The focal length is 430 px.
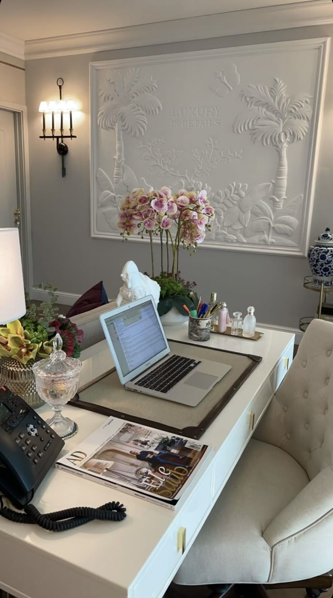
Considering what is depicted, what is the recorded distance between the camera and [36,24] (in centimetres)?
386

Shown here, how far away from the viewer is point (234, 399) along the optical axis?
126 cm

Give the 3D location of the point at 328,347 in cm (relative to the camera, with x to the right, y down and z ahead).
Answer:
(51, 15, 138)

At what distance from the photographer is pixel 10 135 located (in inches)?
178

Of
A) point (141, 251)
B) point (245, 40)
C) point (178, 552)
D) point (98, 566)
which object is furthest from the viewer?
point (141, 251)

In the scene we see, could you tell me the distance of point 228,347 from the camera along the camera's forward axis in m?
1.69

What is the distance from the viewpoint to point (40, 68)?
441 centimetres

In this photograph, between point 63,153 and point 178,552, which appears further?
point 63,153

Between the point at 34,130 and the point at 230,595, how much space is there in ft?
14.7

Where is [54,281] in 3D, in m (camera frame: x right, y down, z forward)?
(-1.25, -0.20, 4.85)

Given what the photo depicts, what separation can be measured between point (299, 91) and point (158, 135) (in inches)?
49.1

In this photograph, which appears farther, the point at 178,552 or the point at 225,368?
the point at 225,368

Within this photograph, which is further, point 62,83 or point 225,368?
point 62,83

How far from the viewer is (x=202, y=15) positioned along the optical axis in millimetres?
3514

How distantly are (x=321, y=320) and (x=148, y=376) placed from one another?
0.62 m

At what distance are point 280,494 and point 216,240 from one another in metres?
2.83

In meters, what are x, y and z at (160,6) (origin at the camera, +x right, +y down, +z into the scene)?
(-0.05, -2.27, 3.37)

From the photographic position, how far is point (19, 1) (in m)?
3.31

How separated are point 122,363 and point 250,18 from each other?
10.7 feet

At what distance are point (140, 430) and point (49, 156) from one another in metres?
4.10

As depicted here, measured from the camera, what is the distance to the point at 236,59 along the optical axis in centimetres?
351

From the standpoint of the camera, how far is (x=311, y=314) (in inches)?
144

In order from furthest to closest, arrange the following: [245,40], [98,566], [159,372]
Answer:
[245,40] > [159,372] > [98,566]
